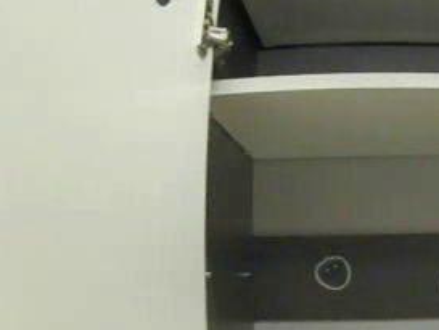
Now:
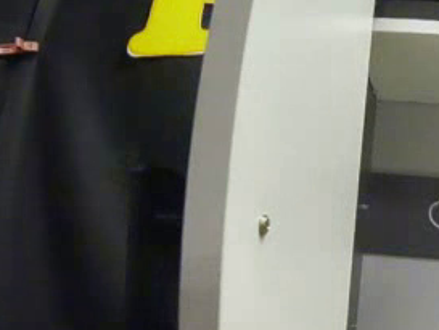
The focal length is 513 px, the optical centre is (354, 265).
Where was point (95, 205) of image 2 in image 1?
out of view
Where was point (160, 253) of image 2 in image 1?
hidden
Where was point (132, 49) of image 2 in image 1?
hidden
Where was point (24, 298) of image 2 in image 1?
out of view
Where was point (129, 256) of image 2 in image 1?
out of view
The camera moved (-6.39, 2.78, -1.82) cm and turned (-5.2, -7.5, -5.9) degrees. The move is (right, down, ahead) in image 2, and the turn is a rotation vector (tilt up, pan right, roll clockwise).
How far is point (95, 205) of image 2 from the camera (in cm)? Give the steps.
In image 1: out of view, so can't triangulate
Depth ≈ 90.1 cm
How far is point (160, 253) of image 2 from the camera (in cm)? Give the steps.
In image 1: hidden, so can't triangulate
Depth ≈ 92.1 cm
